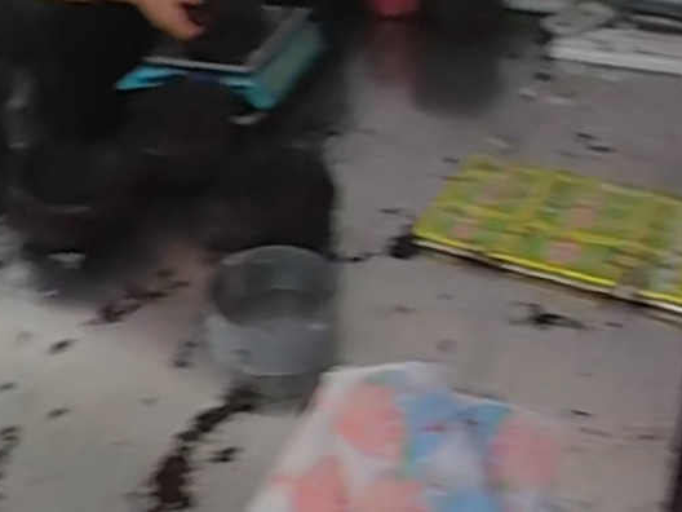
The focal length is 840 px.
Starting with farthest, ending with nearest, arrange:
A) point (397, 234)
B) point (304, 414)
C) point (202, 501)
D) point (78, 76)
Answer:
point (78, 76)
point (397, 234)
point (304, 414)
point (202, 501)

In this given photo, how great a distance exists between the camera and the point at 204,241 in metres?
1.434

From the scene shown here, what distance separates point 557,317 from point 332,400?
38.2cm

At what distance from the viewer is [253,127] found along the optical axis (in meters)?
1.679

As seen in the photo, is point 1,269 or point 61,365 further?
point 1,269

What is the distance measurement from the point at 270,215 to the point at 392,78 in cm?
66.9

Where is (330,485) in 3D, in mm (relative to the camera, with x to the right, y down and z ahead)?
(-13, 261, 963)

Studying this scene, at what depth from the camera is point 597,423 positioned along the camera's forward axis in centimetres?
107.1

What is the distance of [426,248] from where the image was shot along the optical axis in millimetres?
1355

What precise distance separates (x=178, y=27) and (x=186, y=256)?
0.472m

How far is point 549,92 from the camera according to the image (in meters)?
1.706

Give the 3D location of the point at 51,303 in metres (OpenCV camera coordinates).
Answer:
(-0.495, 0.081, 1.421)

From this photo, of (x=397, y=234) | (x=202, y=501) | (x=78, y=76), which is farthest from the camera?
(x=78, y=76)

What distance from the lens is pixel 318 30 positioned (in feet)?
5.847

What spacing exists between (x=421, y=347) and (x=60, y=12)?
97.1cm

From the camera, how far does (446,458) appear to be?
3.222ft

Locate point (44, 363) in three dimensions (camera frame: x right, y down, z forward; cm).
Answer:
(-44.0, 16.0, 123.4)

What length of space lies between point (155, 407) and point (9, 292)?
0.437m

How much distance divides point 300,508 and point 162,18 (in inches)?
39.41

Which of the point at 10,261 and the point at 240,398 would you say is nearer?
the point at 240,398

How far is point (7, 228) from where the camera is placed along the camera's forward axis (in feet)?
4.733

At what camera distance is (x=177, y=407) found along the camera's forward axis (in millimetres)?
1136
